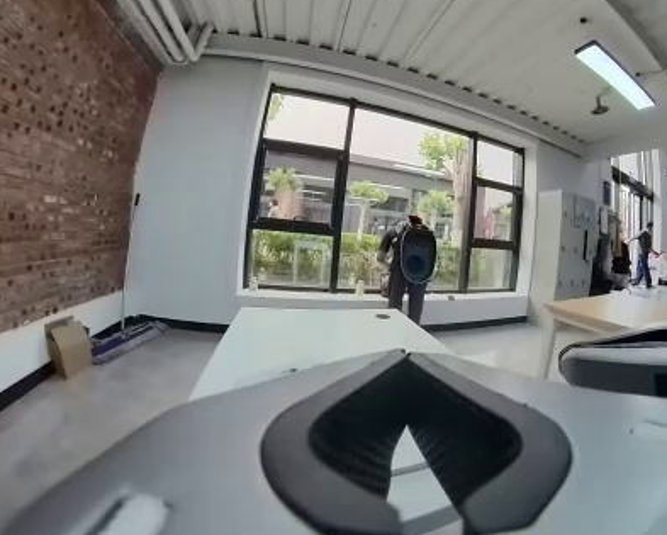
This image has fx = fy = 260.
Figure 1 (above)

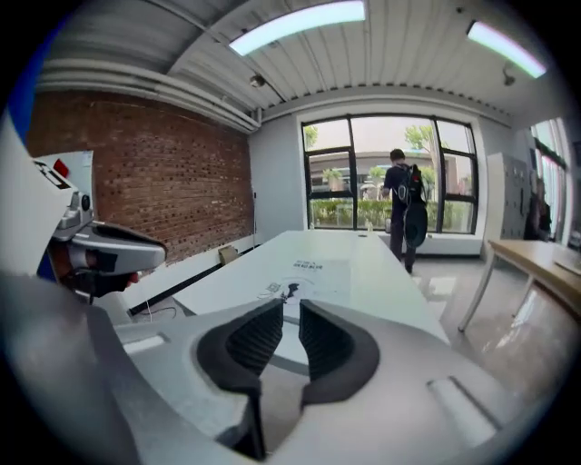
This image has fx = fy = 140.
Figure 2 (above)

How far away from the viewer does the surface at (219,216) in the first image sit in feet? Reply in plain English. Looking through the camera, the surface at (219,216) in the first image is about 8.0 feet away.
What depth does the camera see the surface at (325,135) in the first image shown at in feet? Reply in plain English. The surface at (325,135) in the first image shown sits 8.8 feet from the camera.
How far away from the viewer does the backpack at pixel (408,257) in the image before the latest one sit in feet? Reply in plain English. The depth of the backpack at pixel (408,257) in the image before the latest one is 7.1 feet.
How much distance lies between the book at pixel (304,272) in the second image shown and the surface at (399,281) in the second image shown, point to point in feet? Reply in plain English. A straight line from the book at pixel (304,272) in the second image shown to the surface at (399,281) in the second image shown would be 0.9 feet long.
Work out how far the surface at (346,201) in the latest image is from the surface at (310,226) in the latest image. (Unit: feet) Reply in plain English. The straight-line distance between the surface at (346,201) in the latest image and the surface at (310,226) in the latest image is 2.9 feet.
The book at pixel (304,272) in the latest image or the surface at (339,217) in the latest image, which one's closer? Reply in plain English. In the comparison between the surface at (339,217) in the latest image and the book at pixel (304,272) in the latest image, the closer to the camera is the book at pixel (304,272) in the latest image.
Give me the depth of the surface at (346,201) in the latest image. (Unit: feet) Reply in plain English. From where the picture was taken, the surface at (346,201) in the latest image is about 8.2 feet away.
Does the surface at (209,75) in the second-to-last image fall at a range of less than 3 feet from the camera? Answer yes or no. No
